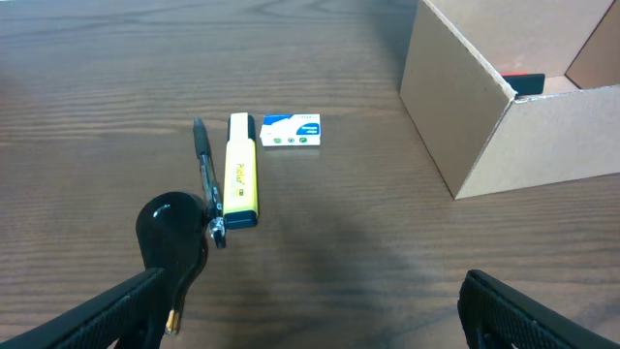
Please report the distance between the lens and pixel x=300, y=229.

It's about 9.3 inches away.

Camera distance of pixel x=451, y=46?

Estimated at 8.6 inches.

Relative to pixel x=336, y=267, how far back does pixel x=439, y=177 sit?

1.8 inches behind.

